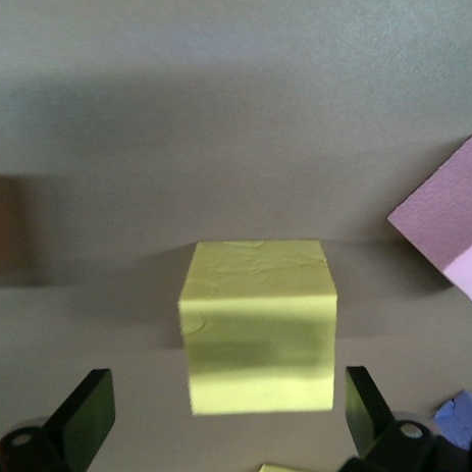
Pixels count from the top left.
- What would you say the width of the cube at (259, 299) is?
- 61 millimeters
